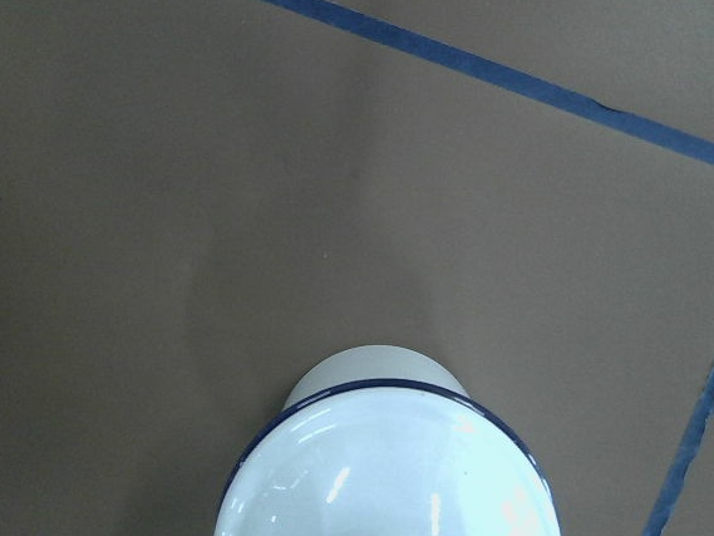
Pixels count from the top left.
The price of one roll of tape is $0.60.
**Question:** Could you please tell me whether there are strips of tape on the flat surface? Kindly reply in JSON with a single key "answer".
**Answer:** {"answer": "yes"}

**Question:** Work out how far pixel <458, 210> is from the camera's viewpoint. Roughly is fine.
**Answer:** 28 cm.

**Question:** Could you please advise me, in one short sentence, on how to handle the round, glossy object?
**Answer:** Grip it gently but securely, as its smooth surface may be slippery.

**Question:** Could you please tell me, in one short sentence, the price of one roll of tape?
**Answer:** One roll of tape costs $0.60.

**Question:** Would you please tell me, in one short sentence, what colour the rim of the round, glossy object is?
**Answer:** The rim is dark blue.

**Question:** Estimate how far from the lens pixel <408, 182> is. Roughly is fine.
**Answer:** 27 cm.

**Question:** How far back from the lens is pixel <249, 161>? Roughly is fine.
**Answer:** 27 cm.

**Question:** depth from camera for the spot at <390, 492>
Roughly is fine.
**Answer:** 17 cm.

